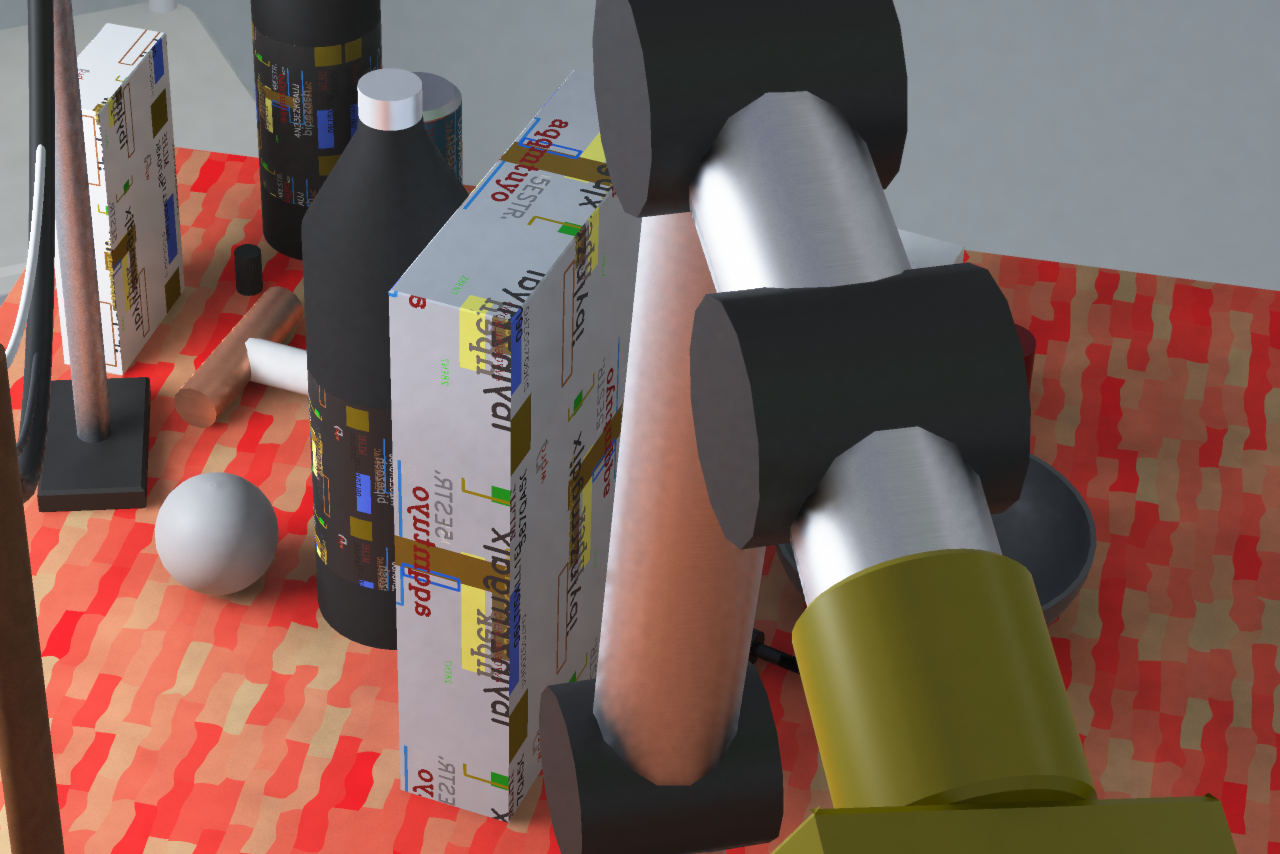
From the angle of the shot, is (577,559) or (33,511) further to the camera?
(33,511)

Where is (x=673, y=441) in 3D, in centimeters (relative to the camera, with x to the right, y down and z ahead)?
(1.2, 0.5, 109.4)

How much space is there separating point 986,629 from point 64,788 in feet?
2.37

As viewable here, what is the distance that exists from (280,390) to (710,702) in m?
0.60

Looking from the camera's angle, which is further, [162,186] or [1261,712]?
[162,186]

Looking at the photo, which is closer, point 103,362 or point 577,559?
point 577,559

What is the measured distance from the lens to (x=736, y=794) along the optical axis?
1249mm

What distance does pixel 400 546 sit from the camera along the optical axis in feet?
4.55

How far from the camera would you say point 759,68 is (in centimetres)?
96.8

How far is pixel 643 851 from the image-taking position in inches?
49.42

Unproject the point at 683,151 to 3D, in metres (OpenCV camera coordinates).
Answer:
(0.014, -0.088, 0.969)

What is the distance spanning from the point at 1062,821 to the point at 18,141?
213.4 cm

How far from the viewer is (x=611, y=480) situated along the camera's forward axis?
1.48m

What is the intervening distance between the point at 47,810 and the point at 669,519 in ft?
1.04

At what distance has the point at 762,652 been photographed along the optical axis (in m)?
1.55

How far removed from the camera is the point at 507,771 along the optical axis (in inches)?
56.82

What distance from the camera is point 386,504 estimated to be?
1505mm
